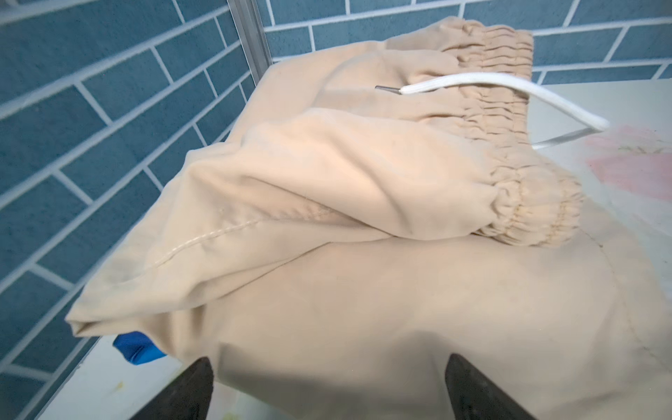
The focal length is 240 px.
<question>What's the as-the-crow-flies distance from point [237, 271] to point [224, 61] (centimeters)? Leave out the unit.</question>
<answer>38.3</answer>
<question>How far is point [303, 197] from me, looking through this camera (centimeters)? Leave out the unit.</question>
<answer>11.2</answer>
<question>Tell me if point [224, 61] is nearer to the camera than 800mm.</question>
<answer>Yes.</answer>
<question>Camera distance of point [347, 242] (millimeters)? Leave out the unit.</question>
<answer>130</answer>
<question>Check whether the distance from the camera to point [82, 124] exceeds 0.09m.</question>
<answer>Yes.</answer>
